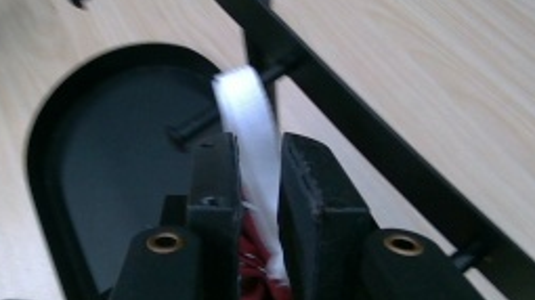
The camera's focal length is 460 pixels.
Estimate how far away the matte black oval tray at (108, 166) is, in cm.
32.3
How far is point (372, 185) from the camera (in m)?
0.294
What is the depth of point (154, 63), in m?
0.360
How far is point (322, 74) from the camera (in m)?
0.114
